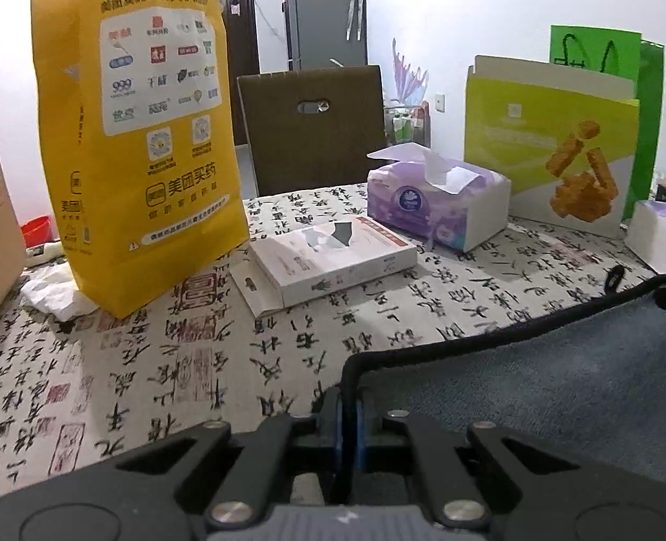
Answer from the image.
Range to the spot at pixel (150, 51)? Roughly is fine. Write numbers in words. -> Twenty-four centimetres
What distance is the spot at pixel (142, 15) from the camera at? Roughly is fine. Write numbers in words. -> Twenty-two centimetres
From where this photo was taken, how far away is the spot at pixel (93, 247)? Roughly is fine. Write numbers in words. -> Thirty centimetres
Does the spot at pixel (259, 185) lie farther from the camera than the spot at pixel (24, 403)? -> Yes
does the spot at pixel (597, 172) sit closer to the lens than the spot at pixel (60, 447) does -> No
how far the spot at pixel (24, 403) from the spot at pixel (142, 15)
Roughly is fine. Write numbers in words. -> Thirty-one centimetres
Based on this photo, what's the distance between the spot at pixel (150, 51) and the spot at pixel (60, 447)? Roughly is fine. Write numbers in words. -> Twenty-nine centimetres
